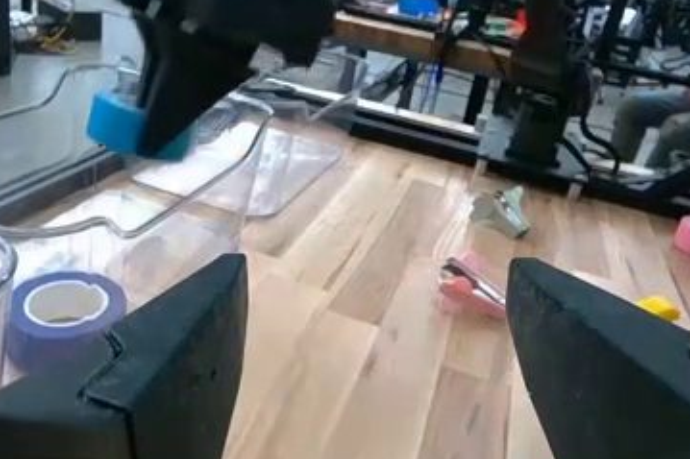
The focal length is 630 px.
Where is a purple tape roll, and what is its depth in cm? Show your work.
Pixel: (72, 304)
Endpoints: (7, 338), (113, 284)
Apparent size = sqrt((113 - 7)^2 + (338 - 284)^2) = 119 px
Physical size: about 6.1 cm
Distance from the camera = focal length * physical size / apparent size = 630 * 6.1 / 119 = 32.3 cm
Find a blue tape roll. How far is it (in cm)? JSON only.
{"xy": [118, 118], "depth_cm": 34.6}
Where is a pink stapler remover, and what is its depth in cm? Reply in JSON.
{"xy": [471, 294], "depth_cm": 45.8}
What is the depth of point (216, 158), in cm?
60.7
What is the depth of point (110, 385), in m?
0.063
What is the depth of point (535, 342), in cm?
9.6
